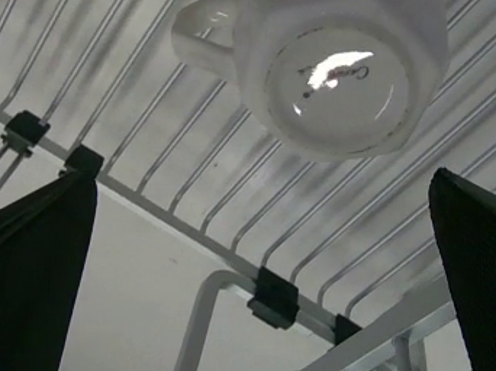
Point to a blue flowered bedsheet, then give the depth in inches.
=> No blue flowered bedsheet in this image.
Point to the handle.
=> (205, 16)
